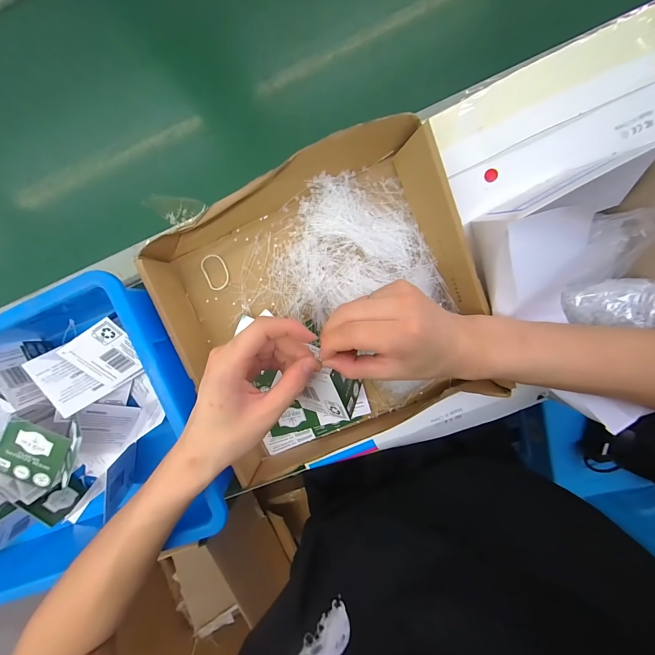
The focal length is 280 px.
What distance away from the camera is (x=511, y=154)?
298mm

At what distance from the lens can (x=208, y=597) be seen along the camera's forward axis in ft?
2.898

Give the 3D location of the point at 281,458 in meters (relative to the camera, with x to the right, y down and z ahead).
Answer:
(-0.054, 0.155, 0.332)

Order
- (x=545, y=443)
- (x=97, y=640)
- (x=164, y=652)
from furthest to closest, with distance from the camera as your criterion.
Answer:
(x=164, y=652) > (x=545, y=443) > (x=97, y=640)

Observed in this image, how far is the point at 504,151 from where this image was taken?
0.298m

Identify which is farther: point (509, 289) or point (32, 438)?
point (32, 438)

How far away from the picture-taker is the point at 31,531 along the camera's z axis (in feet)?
1.244

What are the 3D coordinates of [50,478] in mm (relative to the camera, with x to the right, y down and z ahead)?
(-301, 165, 305)

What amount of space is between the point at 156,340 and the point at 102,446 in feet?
0.693

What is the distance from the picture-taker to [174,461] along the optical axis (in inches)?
8.63

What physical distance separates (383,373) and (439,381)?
0.466 feet

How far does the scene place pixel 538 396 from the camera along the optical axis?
34.5 cm

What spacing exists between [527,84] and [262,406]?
1.340 feet

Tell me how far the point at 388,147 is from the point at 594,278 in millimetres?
236

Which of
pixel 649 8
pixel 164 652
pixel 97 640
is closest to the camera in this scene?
pixel 97 640

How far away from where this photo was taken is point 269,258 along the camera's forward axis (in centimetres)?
31.7

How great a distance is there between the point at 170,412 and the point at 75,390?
5.29 inches

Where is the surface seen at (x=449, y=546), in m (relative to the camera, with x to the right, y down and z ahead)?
(0.120, 0.217, 0.278)

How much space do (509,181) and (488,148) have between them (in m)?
0.042

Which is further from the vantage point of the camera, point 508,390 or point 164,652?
point 164,652

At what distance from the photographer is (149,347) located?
260 mm

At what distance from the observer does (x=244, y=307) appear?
1.085 ft

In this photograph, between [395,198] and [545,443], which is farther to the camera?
[545,443]
